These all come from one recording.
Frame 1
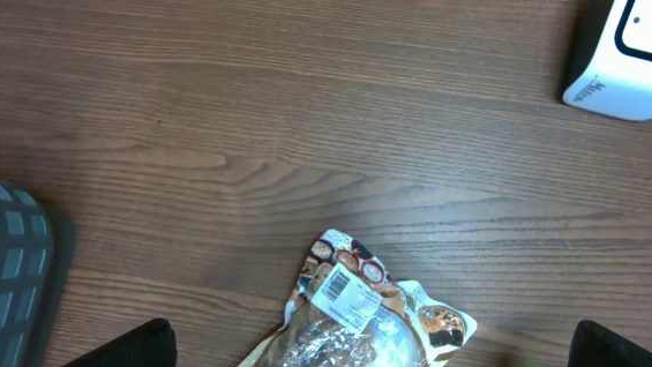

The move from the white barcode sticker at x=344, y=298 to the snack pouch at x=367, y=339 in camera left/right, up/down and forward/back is 2 centimetres to the right, 3 centimetres down and 0 centimetres back.
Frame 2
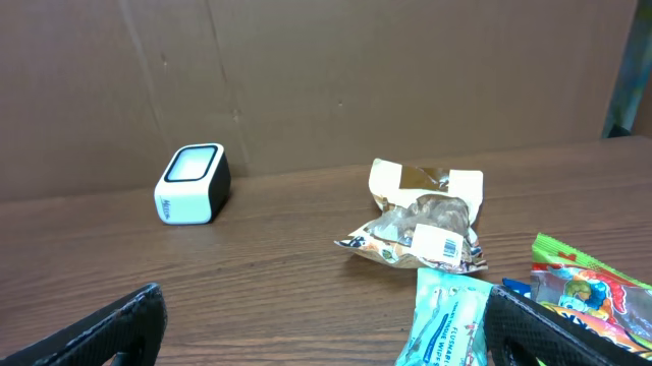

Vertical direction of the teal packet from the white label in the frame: down
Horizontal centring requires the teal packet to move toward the left.
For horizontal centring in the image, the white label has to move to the left.
